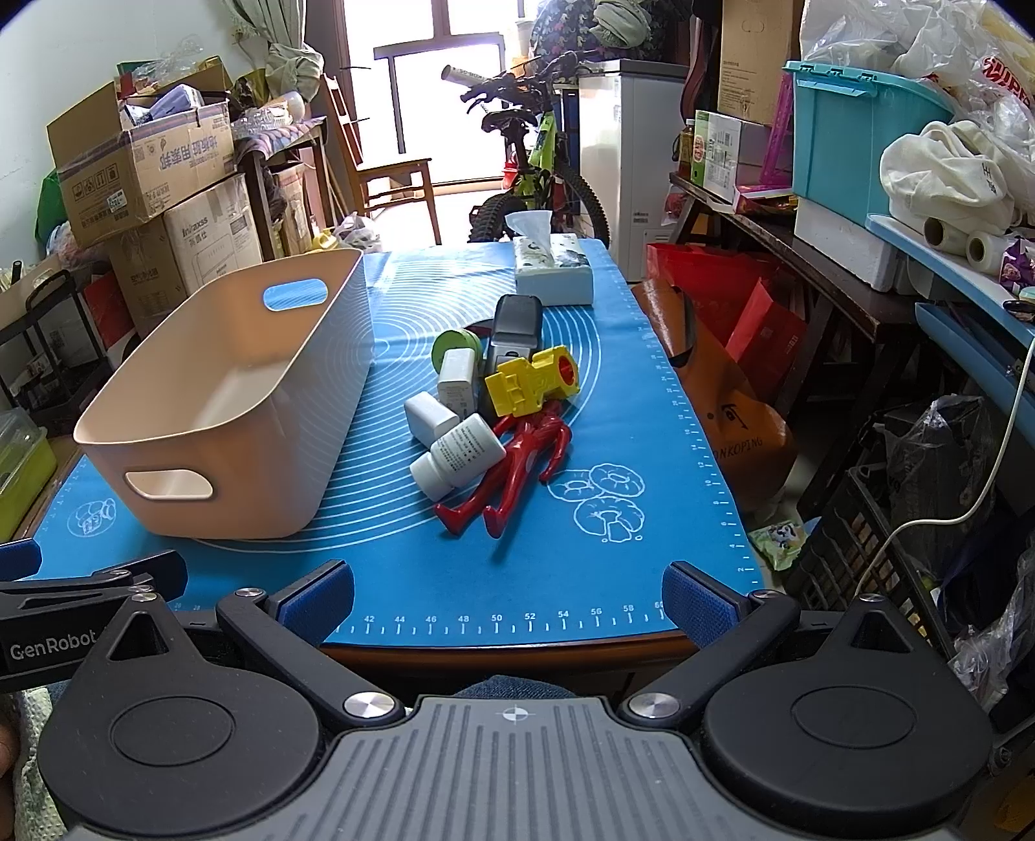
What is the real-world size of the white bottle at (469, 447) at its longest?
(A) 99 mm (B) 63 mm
B
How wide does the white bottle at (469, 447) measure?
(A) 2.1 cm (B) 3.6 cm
B
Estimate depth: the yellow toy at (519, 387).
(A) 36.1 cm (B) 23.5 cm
A
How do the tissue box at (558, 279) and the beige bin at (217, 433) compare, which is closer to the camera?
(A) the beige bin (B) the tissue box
A
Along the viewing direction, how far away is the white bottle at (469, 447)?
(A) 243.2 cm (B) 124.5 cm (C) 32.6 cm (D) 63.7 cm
C
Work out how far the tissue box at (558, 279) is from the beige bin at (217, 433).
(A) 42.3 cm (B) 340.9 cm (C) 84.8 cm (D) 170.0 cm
A
